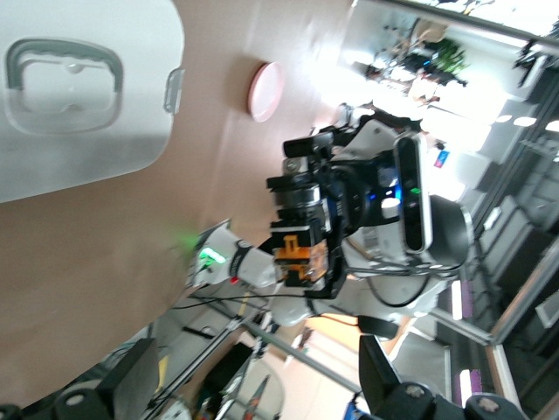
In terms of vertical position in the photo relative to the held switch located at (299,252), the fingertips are further down.
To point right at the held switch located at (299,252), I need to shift 0.9 inches right and 1.1 inches up.
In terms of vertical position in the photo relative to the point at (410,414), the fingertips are further up.
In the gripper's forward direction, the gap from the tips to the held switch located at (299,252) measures 3.0 inches.
